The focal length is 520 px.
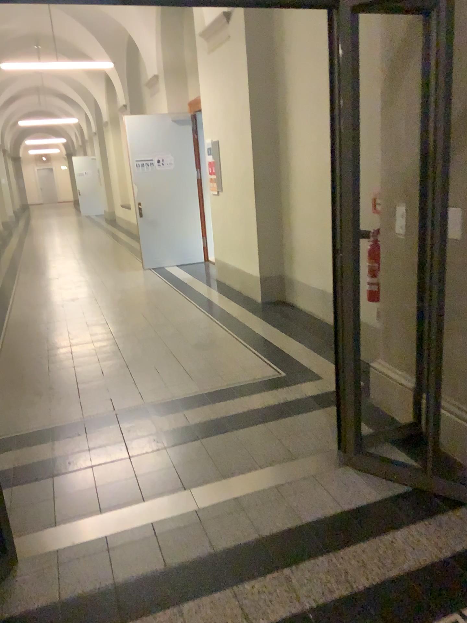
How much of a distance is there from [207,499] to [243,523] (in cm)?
25

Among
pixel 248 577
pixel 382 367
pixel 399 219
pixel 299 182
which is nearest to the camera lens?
pixel 248 577

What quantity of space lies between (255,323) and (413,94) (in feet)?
9.29

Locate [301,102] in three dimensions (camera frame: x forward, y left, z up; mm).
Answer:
(4781, -641, 1875)

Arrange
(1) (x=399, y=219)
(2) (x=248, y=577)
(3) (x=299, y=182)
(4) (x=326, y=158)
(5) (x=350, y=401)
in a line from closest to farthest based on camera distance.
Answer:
(2) (x=248, y=577), (5) (x=350, y=401), (1) (x=399, y=219), (4) (x=326, y=158), (3) (x=299, y=182)

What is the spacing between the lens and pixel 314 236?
487cm

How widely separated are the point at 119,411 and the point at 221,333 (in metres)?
1.56

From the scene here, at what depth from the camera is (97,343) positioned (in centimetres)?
475

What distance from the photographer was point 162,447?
114 inches

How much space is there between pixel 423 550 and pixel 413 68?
2.13 metres

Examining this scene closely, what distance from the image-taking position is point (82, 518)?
234 centimetres

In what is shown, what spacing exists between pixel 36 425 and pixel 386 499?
2.16m

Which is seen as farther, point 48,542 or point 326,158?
point 326,158

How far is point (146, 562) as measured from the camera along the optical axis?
6.73ft

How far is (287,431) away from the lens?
298 cm

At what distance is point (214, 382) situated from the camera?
3.75 metres

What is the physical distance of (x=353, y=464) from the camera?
2568 millimetres

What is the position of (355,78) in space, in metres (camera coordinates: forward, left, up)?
(2.10, -0.50, 0.92)

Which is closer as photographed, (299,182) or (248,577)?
(248,577)

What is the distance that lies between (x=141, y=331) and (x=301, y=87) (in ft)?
8.95

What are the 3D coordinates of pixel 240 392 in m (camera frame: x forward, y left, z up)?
(3.56, -0.06, -0.60)

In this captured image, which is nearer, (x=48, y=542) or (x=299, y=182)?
(x=48, y=542)

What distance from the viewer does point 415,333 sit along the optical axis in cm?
255
